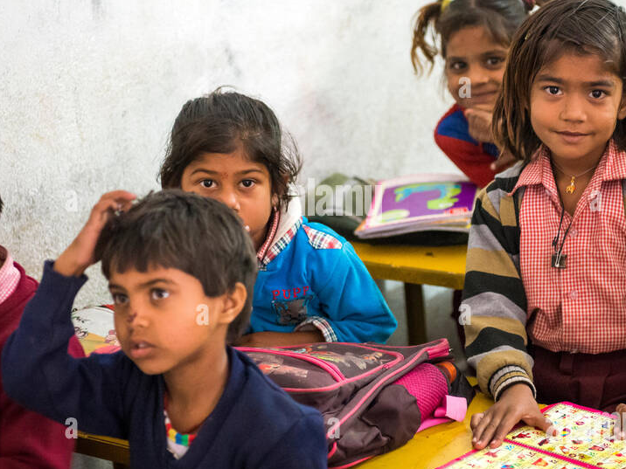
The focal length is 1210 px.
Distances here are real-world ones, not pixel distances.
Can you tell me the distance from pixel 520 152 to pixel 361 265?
0.40 metres

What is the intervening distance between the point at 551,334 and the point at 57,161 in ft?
3.80

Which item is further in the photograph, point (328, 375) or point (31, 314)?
point (328, 375)

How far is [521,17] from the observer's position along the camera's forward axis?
308cm

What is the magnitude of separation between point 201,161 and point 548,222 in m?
0.65

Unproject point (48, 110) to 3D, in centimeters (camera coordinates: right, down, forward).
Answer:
(-57, -27, 264)

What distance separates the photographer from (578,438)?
192 centimetres

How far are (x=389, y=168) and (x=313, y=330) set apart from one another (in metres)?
1.40

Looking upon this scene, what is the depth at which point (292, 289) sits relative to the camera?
2420mm

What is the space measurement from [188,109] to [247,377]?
0.80 m

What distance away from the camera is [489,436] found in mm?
1973

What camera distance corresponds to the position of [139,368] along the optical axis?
5.79 ft

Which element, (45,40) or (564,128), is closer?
(564,128)

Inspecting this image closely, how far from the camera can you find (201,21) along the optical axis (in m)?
2.97

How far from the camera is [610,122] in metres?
2.14

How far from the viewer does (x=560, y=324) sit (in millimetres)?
2206

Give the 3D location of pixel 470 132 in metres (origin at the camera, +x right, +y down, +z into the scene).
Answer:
(0.40, -0.26, 3.08)

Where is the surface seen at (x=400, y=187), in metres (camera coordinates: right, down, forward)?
(0.24, -0.13, 3.26)

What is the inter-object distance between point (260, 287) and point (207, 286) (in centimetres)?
78

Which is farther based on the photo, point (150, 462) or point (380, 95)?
point (380, 95)

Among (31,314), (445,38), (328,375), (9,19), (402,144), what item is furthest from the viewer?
(402,144)

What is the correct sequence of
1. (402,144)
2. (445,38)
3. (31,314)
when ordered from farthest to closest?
(402,144), (445,38), (31,314)

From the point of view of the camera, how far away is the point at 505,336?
219 centimetres
